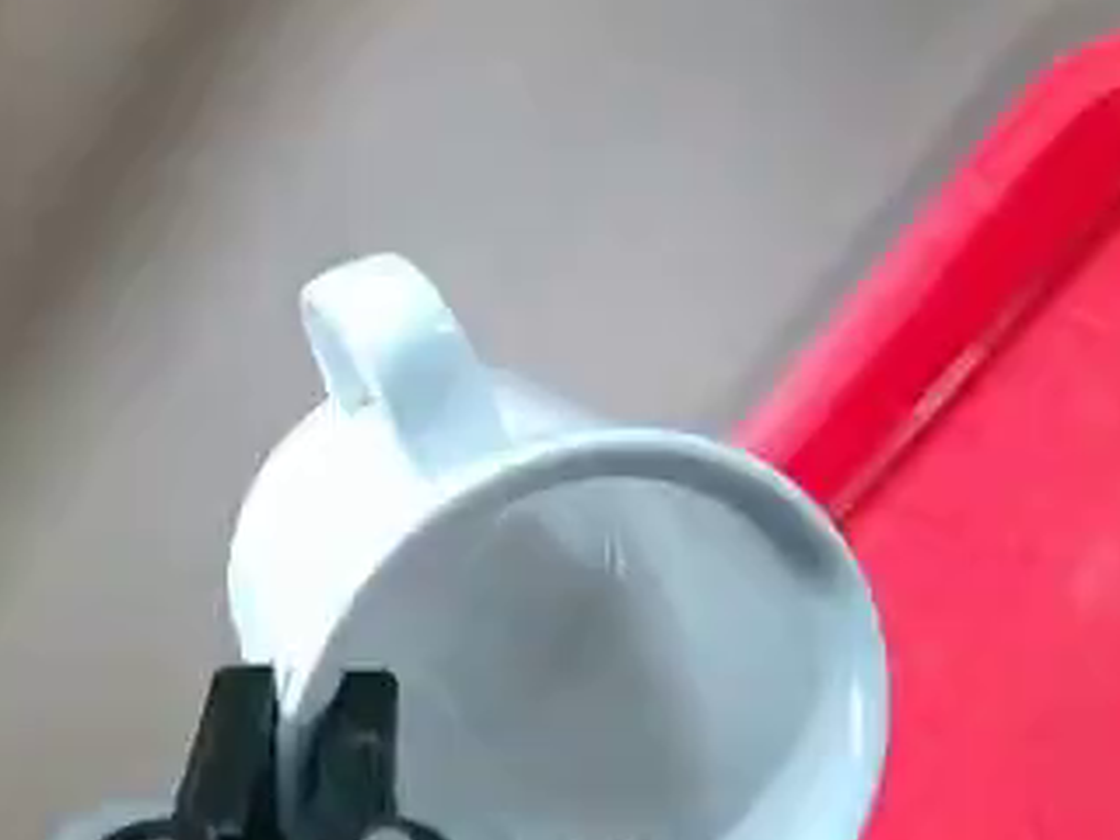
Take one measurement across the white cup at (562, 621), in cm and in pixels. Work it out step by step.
Physical size: about 8.8 cm
Edges: (255, 477), (876, 769)
Size in the image = sqrt((876 - 255)^2 + (769 - 477)^2) = 686 px
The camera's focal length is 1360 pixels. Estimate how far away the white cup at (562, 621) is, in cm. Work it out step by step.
Distance = focal length * physical size / size in the image = 1360 * 8.8 / 686 = 17.4 cm
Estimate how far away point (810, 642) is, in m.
0.170
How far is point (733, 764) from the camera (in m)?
0.177
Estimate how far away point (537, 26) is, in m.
0.475
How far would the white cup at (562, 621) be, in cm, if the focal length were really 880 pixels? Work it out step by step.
Distance = focal length * physical size / size in the image = 880 * 8.8 / 686 = 11.3 cm
